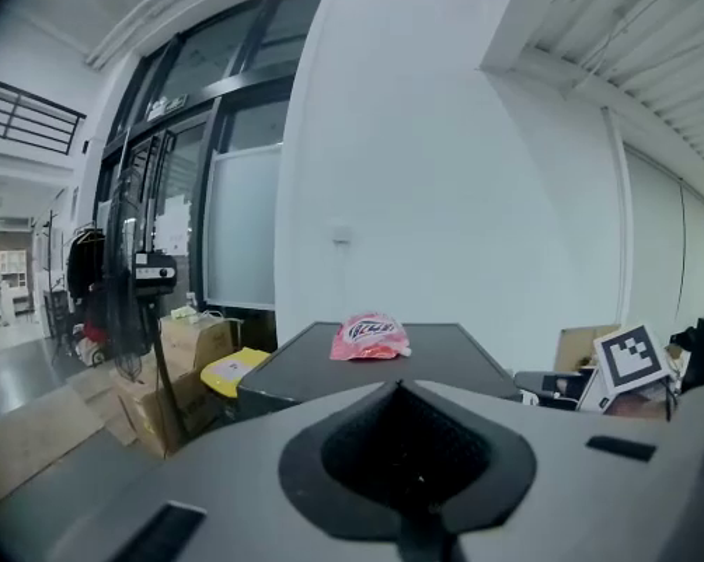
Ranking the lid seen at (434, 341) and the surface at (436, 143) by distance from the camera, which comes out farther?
the surface at (436, 143)
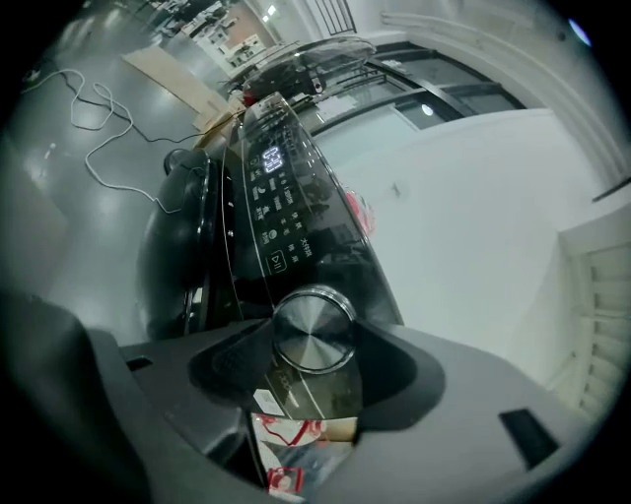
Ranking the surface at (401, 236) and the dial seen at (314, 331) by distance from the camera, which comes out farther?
the surface at (401, 236)
